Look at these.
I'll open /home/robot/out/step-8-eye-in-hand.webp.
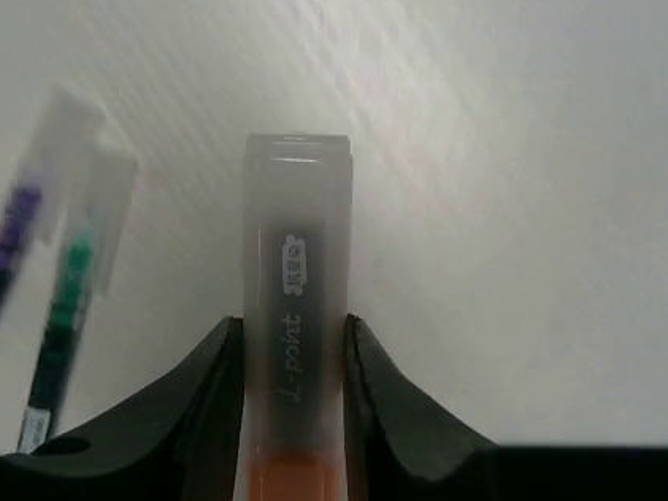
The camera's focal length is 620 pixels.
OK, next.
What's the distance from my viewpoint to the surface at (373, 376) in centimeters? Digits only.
10.6
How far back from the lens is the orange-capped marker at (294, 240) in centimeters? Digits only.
15.0
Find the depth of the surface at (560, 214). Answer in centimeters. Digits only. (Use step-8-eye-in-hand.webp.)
18.7
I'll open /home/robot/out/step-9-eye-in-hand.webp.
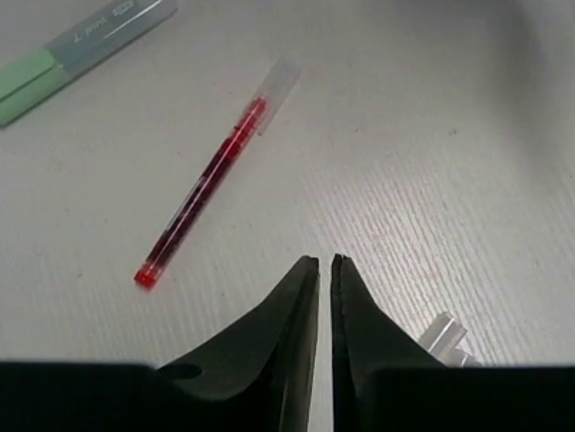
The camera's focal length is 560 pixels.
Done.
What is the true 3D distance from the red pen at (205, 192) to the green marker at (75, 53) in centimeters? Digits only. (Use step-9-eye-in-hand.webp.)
10.7
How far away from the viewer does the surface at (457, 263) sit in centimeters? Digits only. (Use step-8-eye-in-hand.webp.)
18.9
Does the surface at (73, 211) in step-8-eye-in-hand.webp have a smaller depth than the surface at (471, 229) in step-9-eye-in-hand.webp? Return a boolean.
true
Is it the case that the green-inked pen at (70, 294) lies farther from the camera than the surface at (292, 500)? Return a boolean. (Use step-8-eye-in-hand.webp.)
true
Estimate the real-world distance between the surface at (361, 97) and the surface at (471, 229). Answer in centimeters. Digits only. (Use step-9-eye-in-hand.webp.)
9.4
